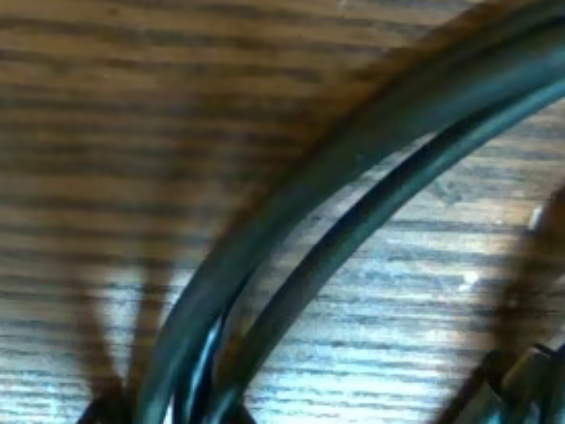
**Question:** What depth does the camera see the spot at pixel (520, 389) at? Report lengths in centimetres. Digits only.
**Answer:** 9.1

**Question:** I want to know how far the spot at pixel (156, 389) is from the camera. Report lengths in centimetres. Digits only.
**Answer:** 8.7

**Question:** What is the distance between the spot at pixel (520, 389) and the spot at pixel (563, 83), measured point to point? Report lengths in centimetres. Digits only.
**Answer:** 4.0

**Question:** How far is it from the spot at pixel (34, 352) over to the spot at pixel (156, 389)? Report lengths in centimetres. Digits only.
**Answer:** 1.7

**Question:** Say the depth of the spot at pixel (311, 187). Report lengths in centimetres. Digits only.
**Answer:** 7.5

